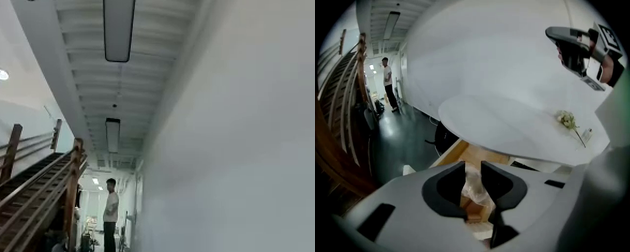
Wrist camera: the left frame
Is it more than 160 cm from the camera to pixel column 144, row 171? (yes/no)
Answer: Yes.
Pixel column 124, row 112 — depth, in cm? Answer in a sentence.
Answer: In camera coordinates, pixel column 124, row 112 has a depth of 263.0 cm.
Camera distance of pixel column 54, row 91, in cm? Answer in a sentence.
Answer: Pixel column 54, row 91 appears at a camera distance of 181.0 cm.
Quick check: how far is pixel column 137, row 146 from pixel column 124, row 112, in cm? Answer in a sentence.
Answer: The direct distance between pixel column 137, row 146 and pixel column 124, row 112 works out to 120.4 cm.
